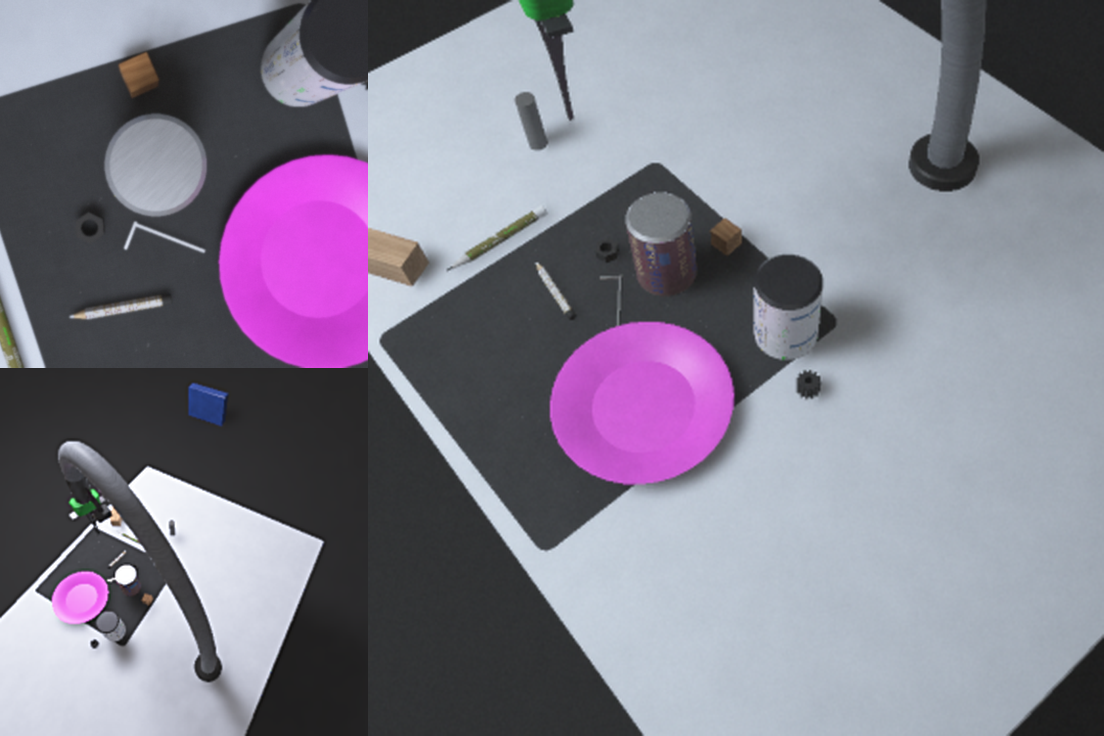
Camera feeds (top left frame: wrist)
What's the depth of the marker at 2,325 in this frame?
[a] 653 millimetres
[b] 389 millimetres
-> [b] 389 millimetres
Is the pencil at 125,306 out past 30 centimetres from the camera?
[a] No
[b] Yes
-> [b] Yes
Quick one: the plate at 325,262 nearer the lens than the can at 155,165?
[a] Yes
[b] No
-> [b] No
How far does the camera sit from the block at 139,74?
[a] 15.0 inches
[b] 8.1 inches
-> [a] 15.0 inches
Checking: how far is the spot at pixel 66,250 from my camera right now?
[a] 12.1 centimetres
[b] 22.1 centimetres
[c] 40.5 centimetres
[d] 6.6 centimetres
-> [c] 40.5 centimetres
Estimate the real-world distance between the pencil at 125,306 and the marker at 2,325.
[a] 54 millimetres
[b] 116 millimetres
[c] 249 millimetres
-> [b] 116 millimetres
